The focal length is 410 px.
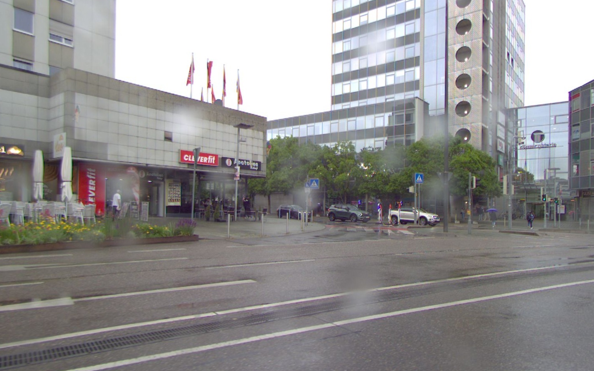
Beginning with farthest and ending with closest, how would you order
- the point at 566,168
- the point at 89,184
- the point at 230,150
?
the point at 566,168, the point at 230,150, the point at 89,184

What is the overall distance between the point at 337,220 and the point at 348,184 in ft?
116

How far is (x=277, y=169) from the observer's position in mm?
61208

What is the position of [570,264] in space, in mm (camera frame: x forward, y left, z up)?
(9946, -6645, -1852)

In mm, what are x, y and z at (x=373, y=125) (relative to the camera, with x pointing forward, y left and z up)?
(62789, -11596, 8813)

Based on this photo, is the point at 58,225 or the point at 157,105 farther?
the point at 157,105

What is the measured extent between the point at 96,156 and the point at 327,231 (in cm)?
1444

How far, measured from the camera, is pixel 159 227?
13369 millimetres

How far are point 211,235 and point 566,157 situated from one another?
62062 mm

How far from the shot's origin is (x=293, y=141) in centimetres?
6538

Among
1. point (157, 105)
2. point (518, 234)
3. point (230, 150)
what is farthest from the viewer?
point (230, 150)

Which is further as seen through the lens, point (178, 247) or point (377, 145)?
point (377, 145)

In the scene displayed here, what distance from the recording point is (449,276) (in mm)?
7997

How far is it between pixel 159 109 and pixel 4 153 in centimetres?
857

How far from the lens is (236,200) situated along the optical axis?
32487 millimetres

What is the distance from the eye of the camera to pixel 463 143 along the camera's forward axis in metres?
48.9

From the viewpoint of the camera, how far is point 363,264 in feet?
30.4

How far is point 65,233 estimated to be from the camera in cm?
1155

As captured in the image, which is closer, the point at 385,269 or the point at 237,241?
the point at 385,269

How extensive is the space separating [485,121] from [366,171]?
56.2 feet

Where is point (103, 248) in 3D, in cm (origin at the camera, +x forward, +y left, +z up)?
(1095, 529, -165)

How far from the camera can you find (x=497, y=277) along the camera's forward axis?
797 centimetres

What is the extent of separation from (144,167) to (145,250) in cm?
1672
